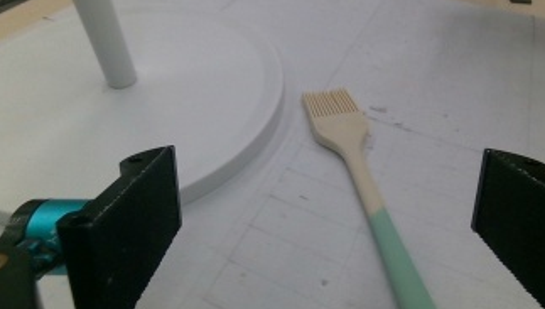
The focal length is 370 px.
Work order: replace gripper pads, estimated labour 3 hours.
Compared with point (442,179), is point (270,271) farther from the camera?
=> No
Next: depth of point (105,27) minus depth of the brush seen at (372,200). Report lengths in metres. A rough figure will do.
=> 0.03 meters
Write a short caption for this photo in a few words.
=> Green-handled brush between black gripper jaws
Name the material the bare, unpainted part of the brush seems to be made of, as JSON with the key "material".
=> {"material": "wood"}
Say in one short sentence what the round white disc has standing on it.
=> A white upright post stands on the round white disc.
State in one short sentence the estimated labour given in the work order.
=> The estimated labour is 3 hours.
